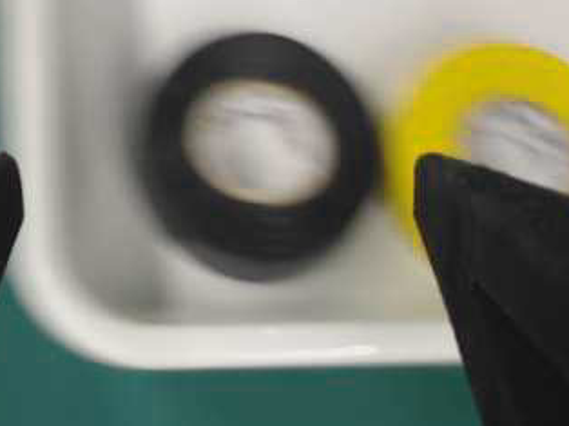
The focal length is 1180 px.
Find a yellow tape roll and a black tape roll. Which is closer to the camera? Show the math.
Yellow tape roll: at (486, 75), depth ≈ 35.0 cm
Black tape roll: at (225, 225), depth ≈ 31.7 cm
Depths: 31.7 < 35.0
Closer: black tape roll
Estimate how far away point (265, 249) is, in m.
0.32
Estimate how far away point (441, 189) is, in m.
0.15
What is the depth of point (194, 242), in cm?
32.0
